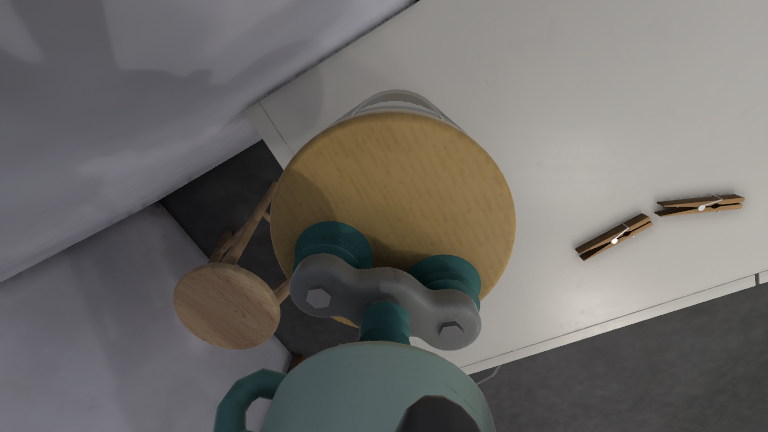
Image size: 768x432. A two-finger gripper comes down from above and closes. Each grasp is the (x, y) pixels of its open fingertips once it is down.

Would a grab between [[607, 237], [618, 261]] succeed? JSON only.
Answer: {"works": false, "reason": "finger_hits_object"}

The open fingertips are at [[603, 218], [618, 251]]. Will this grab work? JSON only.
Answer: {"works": true}

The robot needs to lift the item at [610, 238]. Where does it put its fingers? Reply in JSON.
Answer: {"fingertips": [[603, 224], [616, 247]]}

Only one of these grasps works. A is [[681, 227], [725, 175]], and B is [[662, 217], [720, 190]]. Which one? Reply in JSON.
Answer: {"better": "A", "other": "finger_hits_object"}

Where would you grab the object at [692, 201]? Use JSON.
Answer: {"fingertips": [[690, 219], [700, 187]]}

